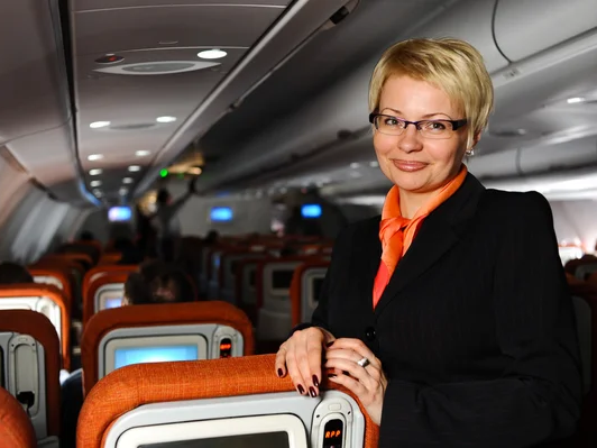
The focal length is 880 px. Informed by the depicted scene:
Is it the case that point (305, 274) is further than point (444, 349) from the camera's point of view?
Yes

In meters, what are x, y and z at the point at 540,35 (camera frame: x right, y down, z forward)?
(1.14, -0.89, 4.18)

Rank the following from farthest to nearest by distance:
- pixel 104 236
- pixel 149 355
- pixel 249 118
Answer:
pixel 104 236 > pixel 249 118 > pixel 149 355

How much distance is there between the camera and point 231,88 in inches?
213

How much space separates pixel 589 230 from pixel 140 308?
13657 mm

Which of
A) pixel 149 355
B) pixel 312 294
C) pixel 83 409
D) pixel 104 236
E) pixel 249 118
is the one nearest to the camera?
pixel 83 409

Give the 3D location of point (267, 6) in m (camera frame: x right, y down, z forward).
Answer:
(-0.11, -0.81, 3.27)

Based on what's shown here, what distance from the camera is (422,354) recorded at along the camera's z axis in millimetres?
1828

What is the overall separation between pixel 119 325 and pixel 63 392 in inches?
30.8

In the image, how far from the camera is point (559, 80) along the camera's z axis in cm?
490

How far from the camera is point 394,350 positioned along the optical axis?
6.09 feet

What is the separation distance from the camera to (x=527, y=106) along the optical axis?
233 inches

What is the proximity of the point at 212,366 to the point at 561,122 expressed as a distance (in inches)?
233

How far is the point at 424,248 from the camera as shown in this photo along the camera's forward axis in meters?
1.87

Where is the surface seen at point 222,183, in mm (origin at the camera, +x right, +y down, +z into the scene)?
(-1871, -998, 21806)

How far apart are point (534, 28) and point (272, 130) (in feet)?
29.1

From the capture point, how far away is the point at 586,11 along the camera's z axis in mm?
3770

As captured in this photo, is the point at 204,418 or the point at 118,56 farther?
the point at 118,56

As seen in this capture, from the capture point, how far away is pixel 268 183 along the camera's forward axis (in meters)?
19.8

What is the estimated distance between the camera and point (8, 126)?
5.69 m

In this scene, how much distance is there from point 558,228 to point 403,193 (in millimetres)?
15803

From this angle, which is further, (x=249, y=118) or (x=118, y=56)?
(x=249, y=118)

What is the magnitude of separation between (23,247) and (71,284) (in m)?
7.24
